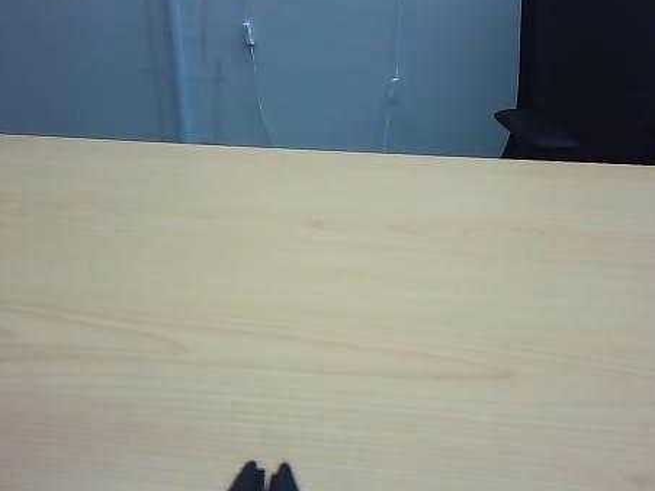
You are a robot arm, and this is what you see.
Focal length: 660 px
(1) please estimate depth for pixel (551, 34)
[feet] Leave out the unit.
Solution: 5
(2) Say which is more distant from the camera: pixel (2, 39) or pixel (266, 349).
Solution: pixel (2, 39)
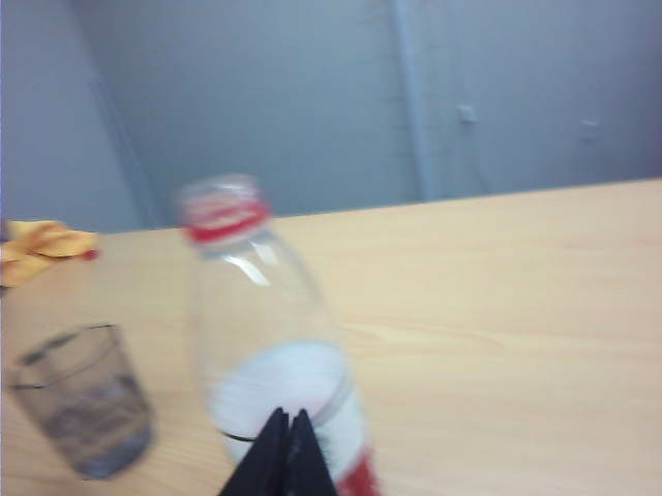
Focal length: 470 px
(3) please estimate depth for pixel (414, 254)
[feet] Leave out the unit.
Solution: 2
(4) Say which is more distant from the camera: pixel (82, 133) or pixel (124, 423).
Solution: pixel (82, 133)
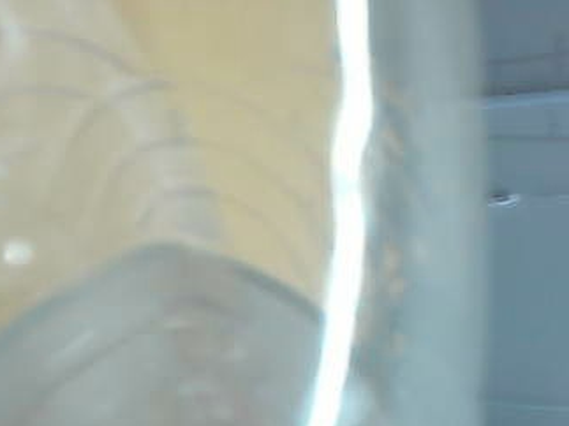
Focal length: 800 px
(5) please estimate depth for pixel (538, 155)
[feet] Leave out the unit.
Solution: 5
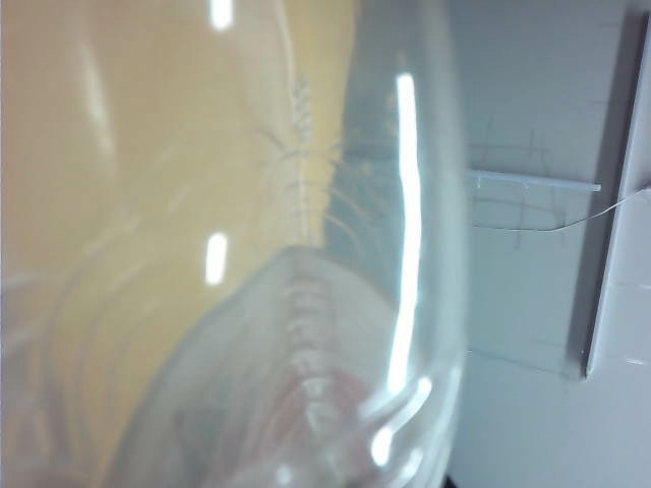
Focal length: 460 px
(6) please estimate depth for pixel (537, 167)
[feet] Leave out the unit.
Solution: 5
